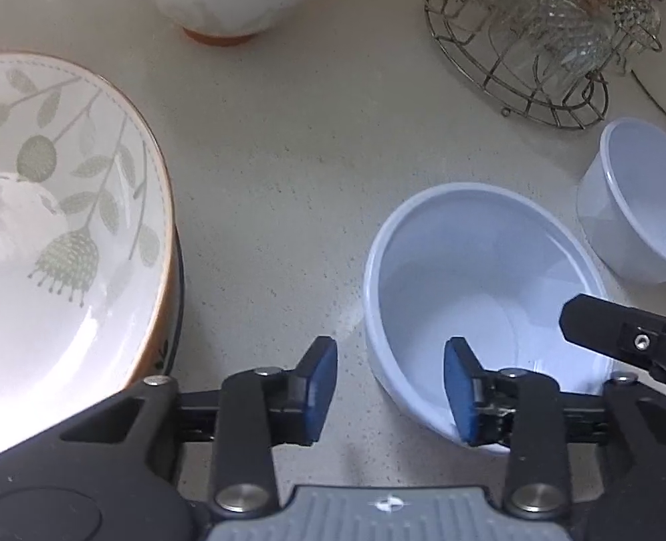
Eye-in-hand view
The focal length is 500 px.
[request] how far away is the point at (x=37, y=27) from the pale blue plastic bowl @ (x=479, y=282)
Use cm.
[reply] The actual distance between the pale blue plastic bowl @ (x=479, y=282) and the point at (x=37, y=27) is close to 30.7 cm.
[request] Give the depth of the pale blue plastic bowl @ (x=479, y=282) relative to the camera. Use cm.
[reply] The pale blue plastic bowl @ (x=479, y=282) sits 22.2 cm from the camera.
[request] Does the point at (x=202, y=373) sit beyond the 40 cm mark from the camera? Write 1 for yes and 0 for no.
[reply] 0
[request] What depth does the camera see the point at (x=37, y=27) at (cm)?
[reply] From where the picture was taken, the point at (x=37, y=27) is about 25.4 cm away.
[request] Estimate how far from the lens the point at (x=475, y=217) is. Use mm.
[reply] The point at (x=475, y=217) lies at roughly 204 mm from the camera.
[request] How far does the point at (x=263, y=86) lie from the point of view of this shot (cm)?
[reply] From the viewpoint of this photo, the point at (x=263, y=86) is 27.5 cm away.
